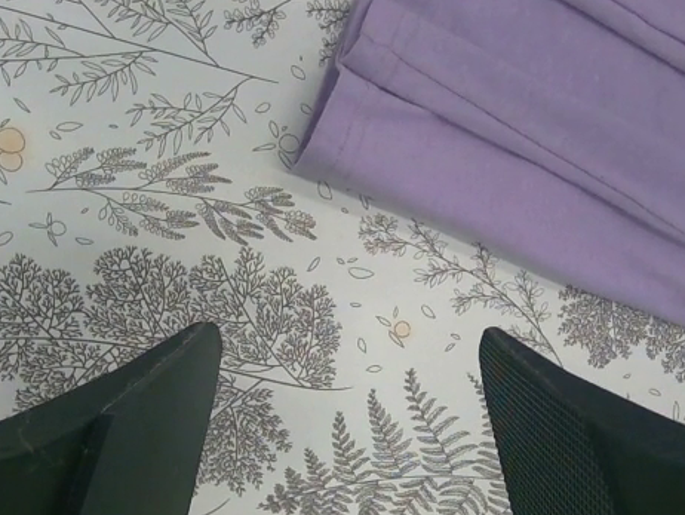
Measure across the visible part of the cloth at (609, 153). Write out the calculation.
Physical size ≈ 11.3 cm
Opposite edges: (558, 276), (650, 56)
Apparent size = √((650 − 558)² + (276 − 56)²) = 238 px
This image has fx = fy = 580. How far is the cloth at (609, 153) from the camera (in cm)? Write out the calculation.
Depth = focal length × physical size / apparent size = 580 × 11.3 / 238 = 27.5 cm
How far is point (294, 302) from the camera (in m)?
0.248
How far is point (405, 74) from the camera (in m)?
0.247
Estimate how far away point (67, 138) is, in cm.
22.3
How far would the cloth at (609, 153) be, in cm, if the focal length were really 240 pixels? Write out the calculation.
Depth = focal length × physical size / apparent size = 240 × 11.3 / 238 = 11.4 cm
